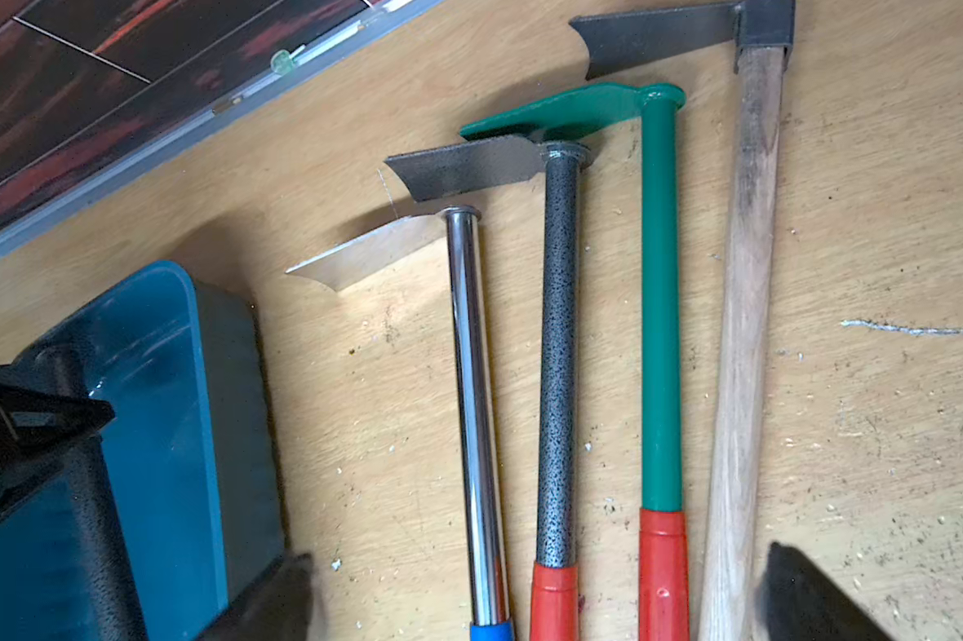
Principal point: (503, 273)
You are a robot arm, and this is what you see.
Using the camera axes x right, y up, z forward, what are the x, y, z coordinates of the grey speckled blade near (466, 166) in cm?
(-3.6, 6.3, 35.9)
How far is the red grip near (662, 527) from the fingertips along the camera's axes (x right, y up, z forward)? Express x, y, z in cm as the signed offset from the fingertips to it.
(7.2, -7.4, 18.9)
